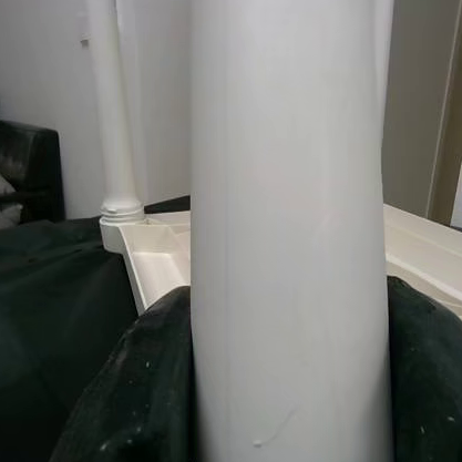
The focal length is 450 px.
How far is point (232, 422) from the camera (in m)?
0.068
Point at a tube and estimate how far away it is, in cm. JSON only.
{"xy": [291, 264], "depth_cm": 6.8}
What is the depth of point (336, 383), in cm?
6.7
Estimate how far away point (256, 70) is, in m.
0.070
